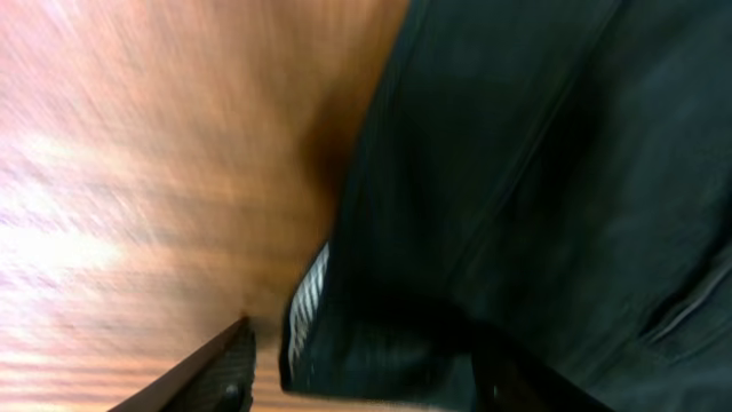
> left/right distance from the fingertips to the denim at (534, 216)
(Unit: mm)
Right by 49 millimeters.
> How far forward until the jaws are level with the denim at (534, 216)? (Unit: mm)
23 millimeters.
> Do the fingers need to come up or go down in the wrist cam's view to aim at the denim at (534, 216)?
Up.
